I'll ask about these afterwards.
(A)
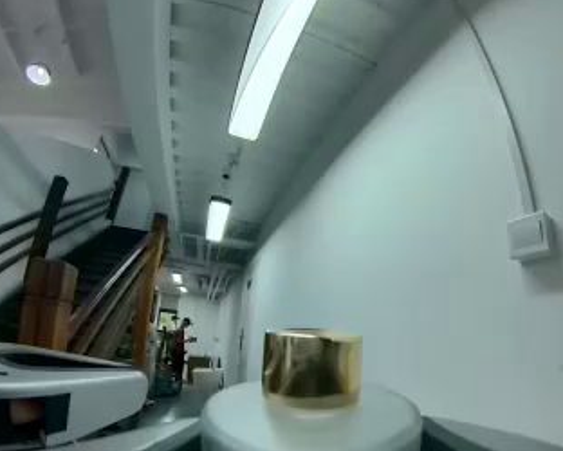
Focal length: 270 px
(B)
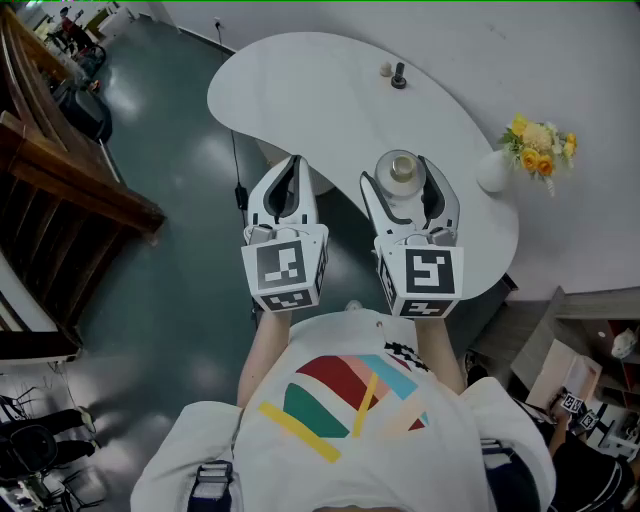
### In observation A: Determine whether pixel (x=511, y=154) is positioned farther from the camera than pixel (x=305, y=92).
Nope

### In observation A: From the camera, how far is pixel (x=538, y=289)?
0.41 m

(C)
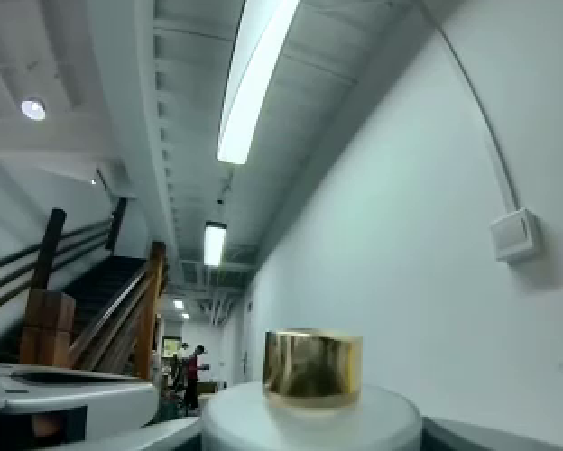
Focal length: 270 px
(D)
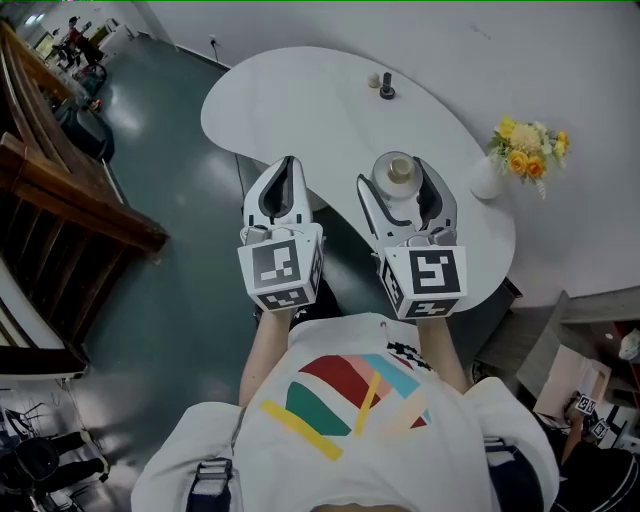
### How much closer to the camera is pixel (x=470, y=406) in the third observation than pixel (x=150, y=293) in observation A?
2.22 m

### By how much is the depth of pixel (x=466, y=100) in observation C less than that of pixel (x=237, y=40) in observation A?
0.79 m

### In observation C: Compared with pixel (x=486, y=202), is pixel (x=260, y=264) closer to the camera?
Nope

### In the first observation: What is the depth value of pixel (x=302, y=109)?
1.88 m

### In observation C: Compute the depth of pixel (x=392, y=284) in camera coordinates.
0.84 m

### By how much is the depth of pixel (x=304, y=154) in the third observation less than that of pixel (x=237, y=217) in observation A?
1.31 m

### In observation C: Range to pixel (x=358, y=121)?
1.41 m

